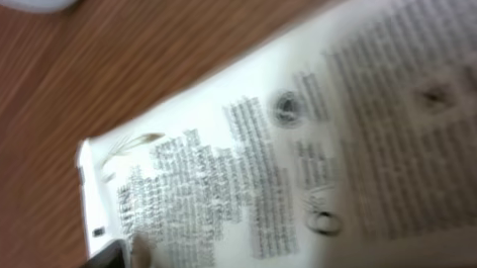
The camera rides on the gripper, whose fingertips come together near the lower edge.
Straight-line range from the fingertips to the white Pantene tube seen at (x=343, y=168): 43 mm.
